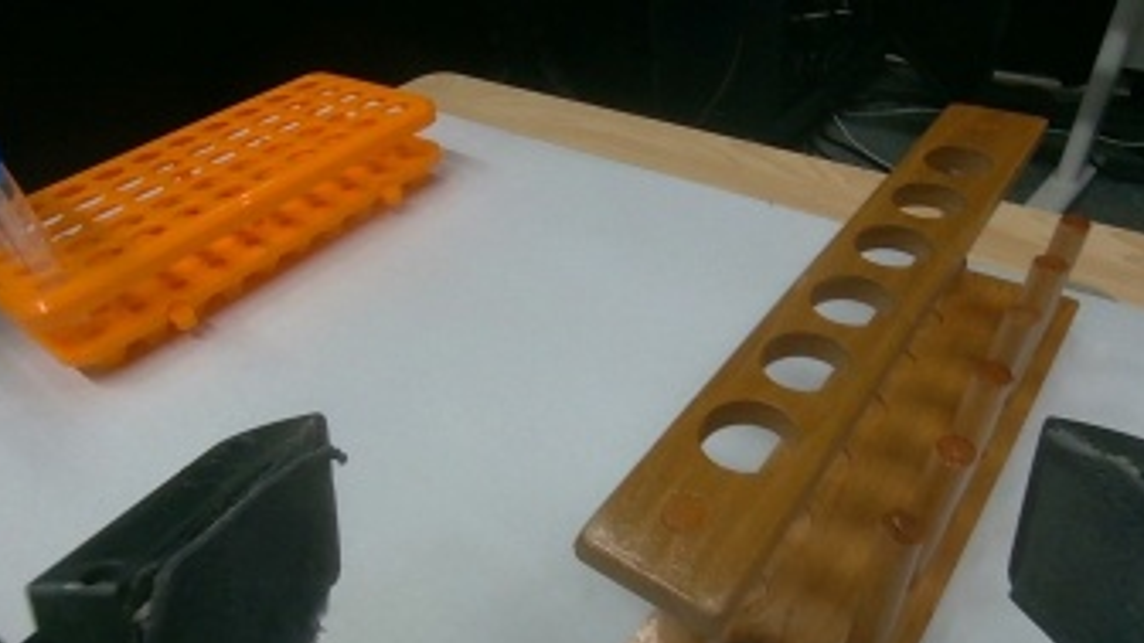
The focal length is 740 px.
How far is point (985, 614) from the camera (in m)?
0.223
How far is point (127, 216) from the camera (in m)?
0.369
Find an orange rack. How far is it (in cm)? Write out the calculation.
Location: (182, 222)
Opposite edges: (7, 314), (430, 102)
Apparent span = √((430 − 7)² + (314 − 102)²) = 473 px
True span ≈ 24.0 cm
Depth = focal length × true span / apparent span = 740 × 24.0 / 473 = 37.5 cm
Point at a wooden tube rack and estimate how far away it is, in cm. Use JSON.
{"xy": [781, 525], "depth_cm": 15.4}
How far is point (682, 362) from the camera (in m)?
0.319
